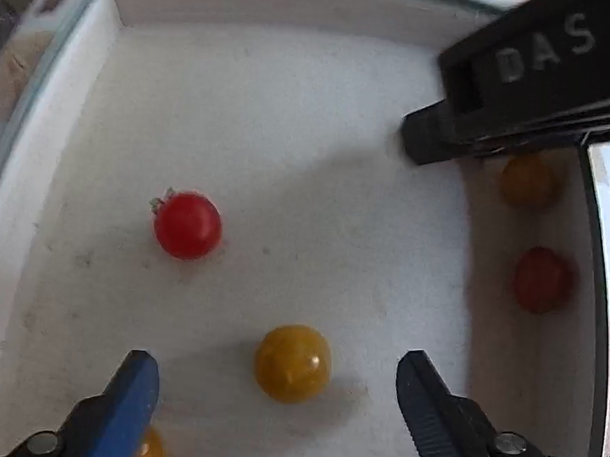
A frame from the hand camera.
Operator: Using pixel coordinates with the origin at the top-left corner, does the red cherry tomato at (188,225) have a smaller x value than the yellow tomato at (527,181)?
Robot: yes
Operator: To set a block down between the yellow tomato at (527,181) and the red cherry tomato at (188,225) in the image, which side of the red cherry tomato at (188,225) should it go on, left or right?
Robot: right
